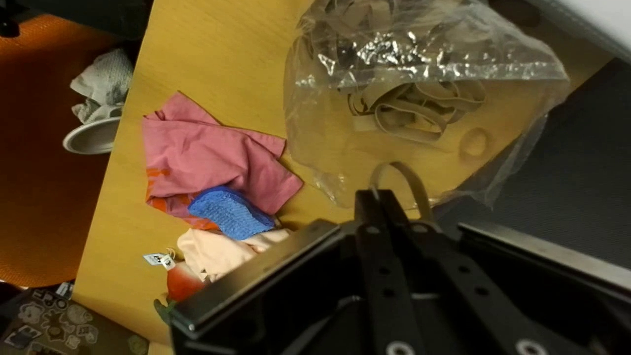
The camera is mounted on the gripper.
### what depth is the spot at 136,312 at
83.6 centimeters.

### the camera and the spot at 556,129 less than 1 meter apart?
Yes.

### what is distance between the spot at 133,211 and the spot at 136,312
35.2 centimeters.

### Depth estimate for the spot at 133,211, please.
61.6 centimeters.

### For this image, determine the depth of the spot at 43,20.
49.8 centimeters.

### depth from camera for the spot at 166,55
43.4 centimeters.

